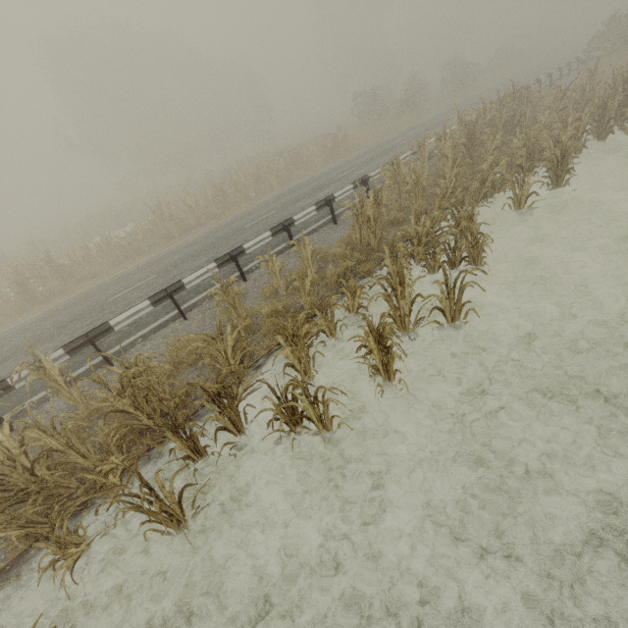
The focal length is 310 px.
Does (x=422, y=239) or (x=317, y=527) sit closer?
(x=317, y=527)

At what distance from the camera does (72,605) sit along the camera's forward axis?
13.7 ft

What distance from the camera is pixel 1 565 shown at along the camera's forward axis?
427 centimetres

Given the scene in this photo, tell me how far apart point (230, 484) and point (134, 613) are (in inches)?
68.2

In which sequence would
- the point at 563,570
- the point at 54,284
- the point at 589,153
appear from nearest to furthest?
1. the point at 563,570
2. the point at 589,153
3. the point at 54,284

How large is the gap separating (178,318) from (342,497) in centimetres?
629

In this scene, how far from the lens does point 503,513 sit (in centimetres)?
364

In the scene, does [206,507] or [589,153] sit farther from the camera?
[589,153]

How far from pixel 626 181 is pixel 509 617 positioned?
11552 millimetres

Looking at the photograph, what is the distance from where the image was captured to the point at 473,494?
3895 millimetres

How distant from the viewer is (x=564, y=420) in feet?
14.1

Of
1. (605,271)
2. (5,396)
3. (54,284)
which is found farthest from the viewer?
(54,284)

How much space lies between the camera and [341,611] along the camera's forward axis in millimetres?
3357

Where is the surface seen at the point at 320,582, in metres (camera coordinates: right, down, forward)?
(0.07, 3.09, 3.62)

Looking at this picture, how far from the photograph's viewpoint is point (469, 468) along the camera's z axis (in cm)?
414

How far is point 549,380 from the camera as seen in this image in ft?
15.9

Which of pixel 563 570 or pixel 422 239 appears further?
pixel 422 239

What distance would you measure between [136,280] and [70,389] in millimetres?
6640

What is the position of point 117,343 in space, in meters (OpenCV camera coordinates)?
(-5.01, 0.76, 8.00)
